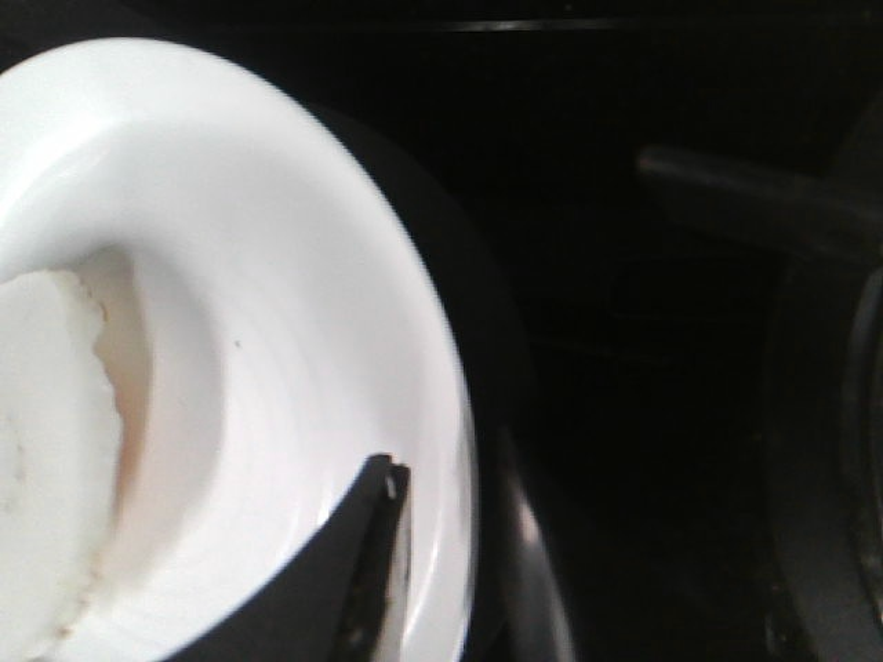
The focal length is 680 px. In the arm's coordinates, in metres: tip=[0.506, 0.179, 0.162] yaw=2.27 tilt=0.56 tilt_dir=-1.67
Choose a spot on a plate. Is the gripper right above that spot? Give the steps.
Plate: pixel (278, 348)
Where the gripper would land: (485, 483)
Error right in the image ≈ -0.058 m
Error up in the image ≈ 0.026 m
Image right, in the arm's axes = (cos(yaw), sin(yaw)) = (cos(2.27), sin(2.27)) = (-0.644, 0.765)
Image up, in the arm's axes = (-sin(yaw), cos(yaw)) = (-0.765, -0.644)
Move = error right × image right + error up × image up = -0.058 × (-0.644, 0.765) + 0.026 × (-0.765, -0.644) = (0.017, -0.061) m
Target = tip + move = (0.506, 0.179) + (0.017, -0.061) = (0.523, 0.118) m
Distance to move = √(0.017² + (-0.061)²) = 0.063 m
Lined up (within 0.02 m)? 0.063 ≥ 0.02, so no
